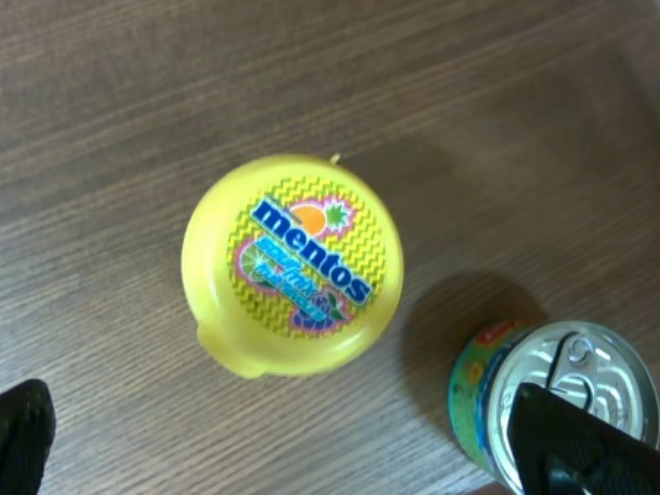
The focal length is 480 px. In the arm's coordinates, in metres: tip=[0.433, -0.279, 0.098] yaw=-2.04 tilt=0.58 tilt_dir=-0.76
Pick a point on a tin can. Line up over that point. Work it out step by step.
Tin can: at (570, 357)
Spot straight below the gripper: (268, 387)
Offset right in the image ≈ 0.131 m
Offset up in the image ≈ -0.003 m
Image right, in the arm's axes = (cos(yaw), sin(yaw)) = (cos(-2.04), sin(-2.04)) = (-0.452, -0.892)
Image up, in the arm's axes = (-sin(yaw), cos(yaw)) = (0.892, -0.452)
Move = offset right × image right + offset up × image up = 0.131 × (-0.452, -0.892) + (-0.003) × (0.892, -0.452) = (-0.062, -0.115) m
Goal = tip + move = (0.433, -0.279) + (-0.062, -0.115) = (0.371, -0.394) m
Distance to move = √((-0.062)² + (-0.115)²) = 0.131 m
Already lined up (within 0.02 m)? 0.131 ≥ 0.02, so no
